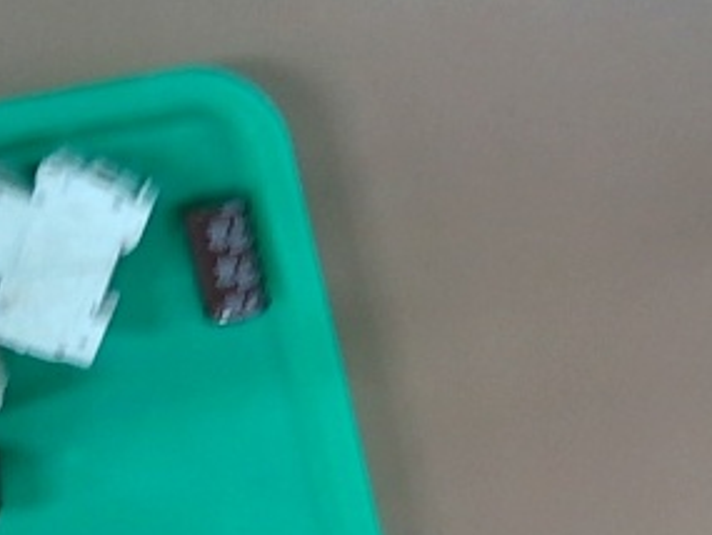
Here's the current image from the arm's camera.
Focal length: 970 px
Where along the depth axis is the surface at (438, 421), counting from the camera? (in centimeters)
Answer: 47.8 centimeters
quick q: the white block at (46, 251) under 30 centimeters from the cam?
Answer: nope
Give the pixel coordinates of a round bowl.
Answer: I don't see a round bowl.
